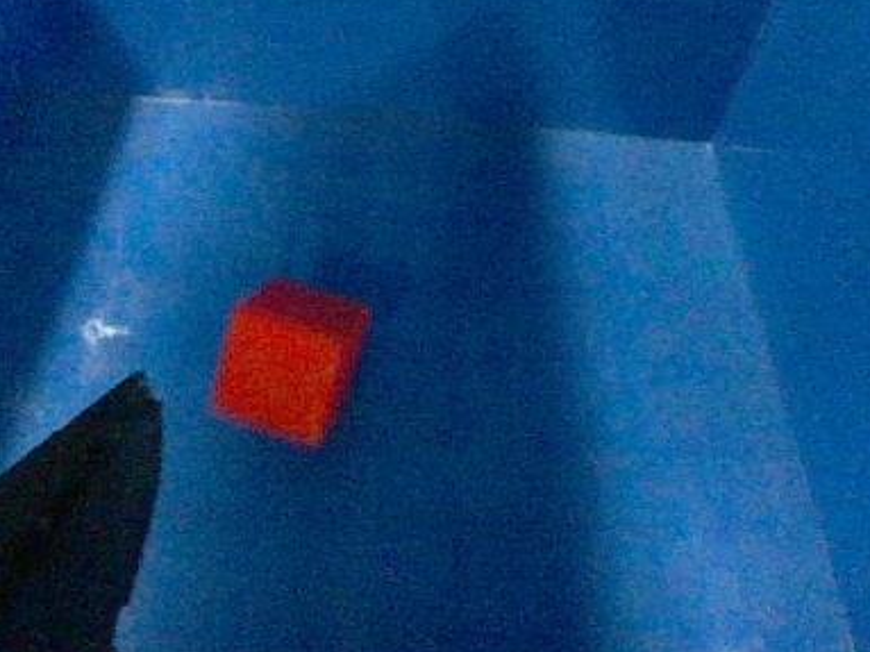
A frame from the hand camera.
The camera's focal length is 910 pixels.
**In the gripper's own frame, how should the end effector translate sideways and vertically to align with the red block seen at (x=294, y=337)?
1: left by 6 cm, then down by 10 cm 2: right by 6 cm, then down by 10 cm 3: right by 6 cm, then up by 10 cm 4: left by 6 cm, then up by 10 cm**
1

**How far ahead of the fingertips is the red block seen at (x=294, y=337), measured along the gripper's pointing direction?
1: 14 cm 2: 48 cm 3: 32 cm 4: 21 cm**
1

